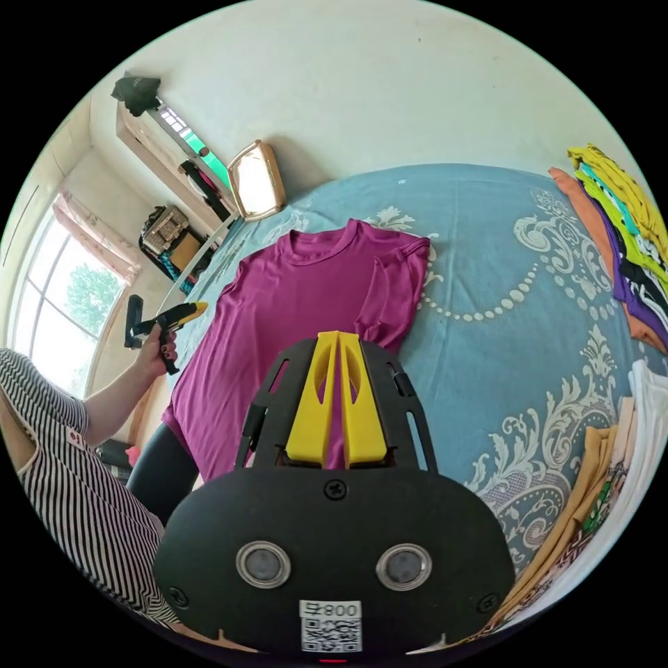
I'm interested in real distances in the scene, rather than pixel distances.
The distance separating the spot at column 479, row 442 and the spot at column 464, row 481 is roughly 4.4 cm.
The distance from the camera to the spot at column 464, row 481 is 14.4 cm.
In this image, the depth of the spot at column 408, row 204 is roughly 38.0 cm.
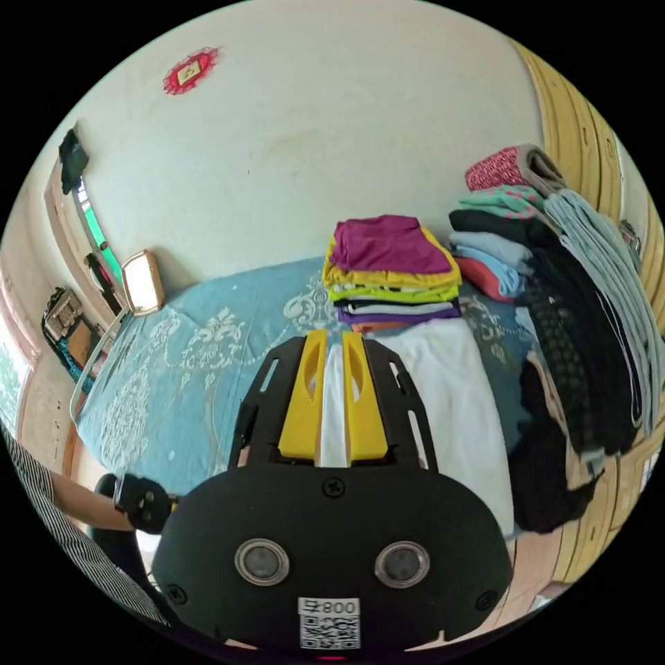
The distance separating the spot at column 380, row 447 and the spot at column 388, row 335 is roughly 43.8 cm.
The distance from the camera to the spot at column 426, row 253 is 41.5 cm.
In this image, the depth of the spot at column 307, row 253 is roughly 86.1 cm.
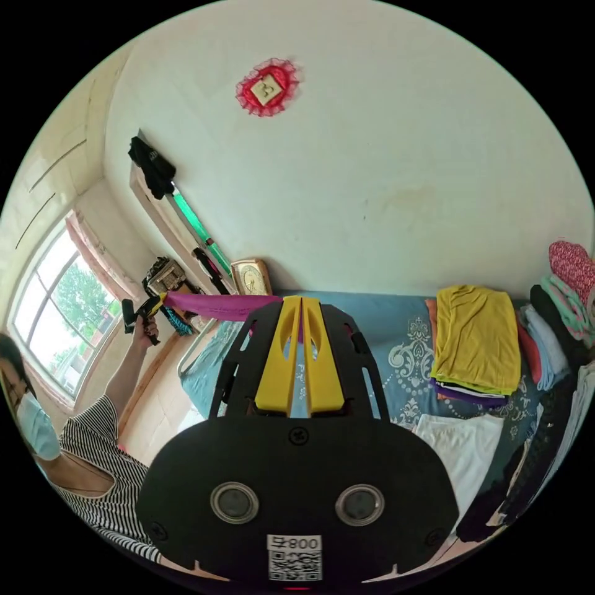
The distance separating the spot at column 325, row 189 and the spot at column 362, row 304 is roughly 61.8 cm.
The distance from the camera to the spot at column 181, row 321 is 255.7 cm.
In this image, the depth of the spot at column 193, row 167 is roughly 80.5 cm.
